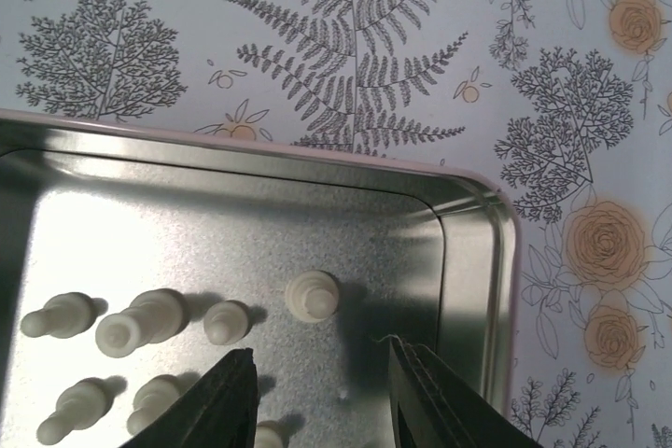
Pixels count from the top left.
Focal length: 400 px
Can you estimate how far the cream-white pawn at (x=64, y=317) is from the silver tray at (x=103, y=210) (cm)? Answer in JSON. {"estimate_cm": 4.0}
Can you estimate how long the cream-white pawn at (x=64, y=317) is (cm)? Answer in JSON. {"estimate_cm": 2.5}
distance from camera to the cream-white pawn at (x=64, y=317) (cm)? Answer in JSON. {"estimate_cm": 13.6}
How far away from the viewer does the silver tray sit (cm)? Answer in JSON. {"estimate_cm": 15.1}
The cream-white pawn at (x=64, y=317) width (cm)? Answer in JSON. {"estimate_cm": 1.5}
